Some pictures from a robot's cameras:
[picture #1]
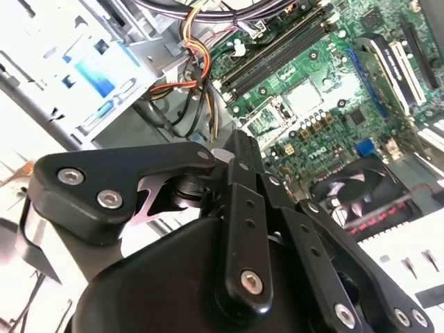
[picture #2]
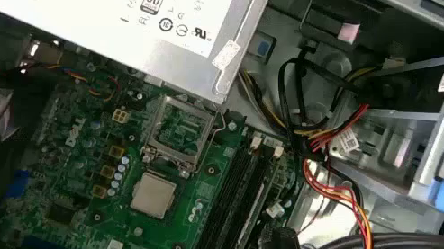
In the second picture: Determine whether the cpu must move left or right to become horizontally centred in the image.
right
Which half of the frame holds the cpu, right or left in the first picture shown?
right
